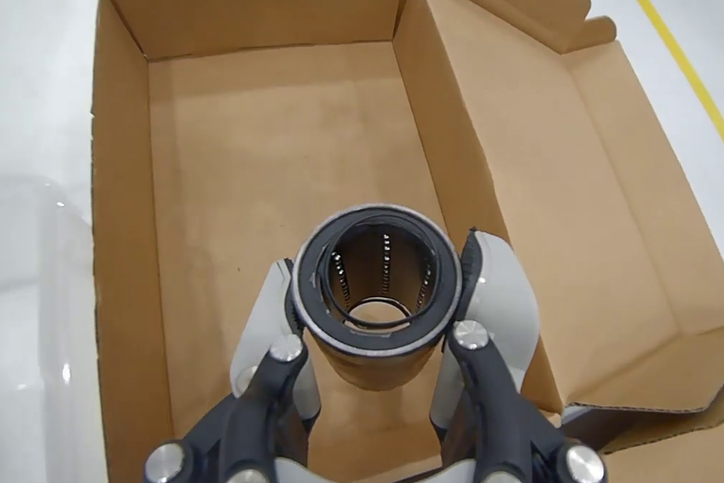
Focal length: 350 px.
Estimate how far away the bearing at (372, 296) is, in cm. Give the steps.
Real size ~ 5.1 cm
Edge pixels: (313, 337), (452, 243)
Size in pixels = sqrt((452 - 313)**2 + (337 - 243)**2) = 168 px
Distance = focal length * real size / size in pixels = 350 * 5.1 / 168 = 10.6 cm
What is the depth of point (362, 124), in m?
0.280
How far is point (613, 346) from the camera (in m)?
0.216
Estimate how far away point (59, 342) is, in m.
0.209
